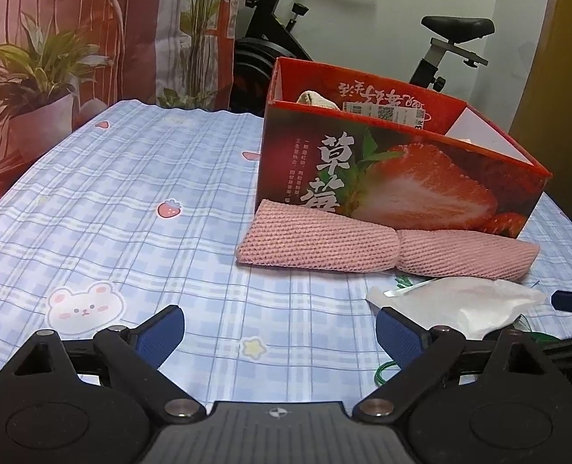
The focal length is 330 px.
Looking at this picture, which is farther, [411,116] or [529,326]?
[411,116]

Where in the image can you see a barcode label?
(383,112)

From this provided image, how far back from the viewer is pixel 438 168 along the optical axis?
9.91 inches

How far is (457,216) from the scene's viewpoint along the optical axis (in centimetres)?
28.2

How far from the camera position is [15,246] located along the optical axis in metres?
0.231

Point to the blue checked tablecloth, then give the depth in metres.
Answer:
[131, 197], 0.312 metres

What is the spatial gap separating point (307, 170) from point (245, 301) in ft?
0.368

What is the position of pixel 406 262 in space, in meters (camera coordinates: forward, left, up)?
(0.272, -0.104, -0.027)

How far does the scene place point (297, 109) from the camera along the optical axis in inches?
8.94

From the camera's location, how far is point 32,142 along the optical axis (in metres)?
0.383

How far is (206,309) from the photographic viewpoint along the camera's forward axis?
22.7 cm

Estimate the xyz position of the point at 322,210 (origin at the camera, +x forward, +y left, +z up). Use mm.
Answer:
(284, -31, 19)

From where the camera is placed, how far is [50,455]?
0.037 meters

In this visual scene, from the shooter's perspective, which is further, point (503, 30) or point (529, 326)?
point (503, 30)

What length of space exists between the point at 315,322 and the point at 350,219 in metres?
0.094

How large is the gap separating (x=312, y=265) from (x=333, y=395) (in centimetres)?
10.7

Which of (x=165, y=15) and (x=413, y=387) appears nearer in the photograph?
(x=413, y=387)

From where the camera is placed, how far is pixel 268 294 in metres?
0.247

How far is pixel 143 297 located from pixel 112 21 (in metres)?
0.519
